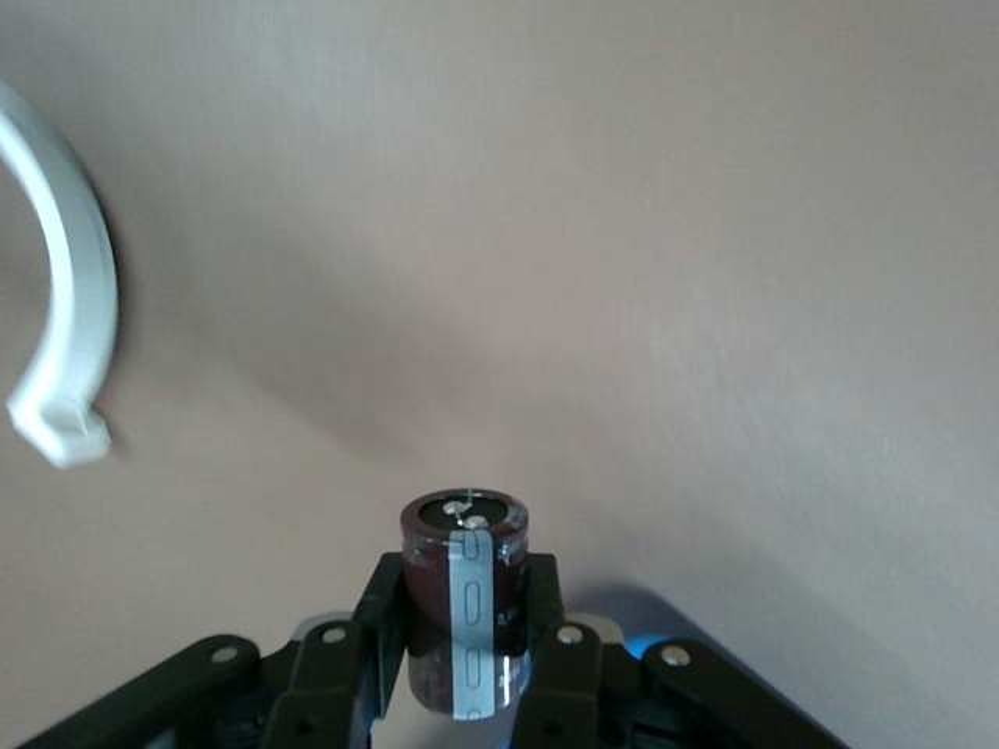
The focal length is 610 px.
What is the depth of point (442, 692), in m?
0.137
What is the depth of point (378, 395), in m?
0.249
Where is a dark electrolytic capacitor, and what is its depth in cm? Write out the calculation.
Position in the image: (462, 534)
Endpoints: (464, 489), (464, 720)
Apparent span = 720 − 489 = 231 px
Actual span ≈ 5.2 cm
Distance = focal length × actual span / apparent span = 610 × 5.2 / 231 = 13.7 cm
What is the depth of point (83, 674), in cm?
27.8
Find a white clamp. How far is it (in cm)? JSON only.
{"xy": [53, 397], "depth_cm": 23.1}
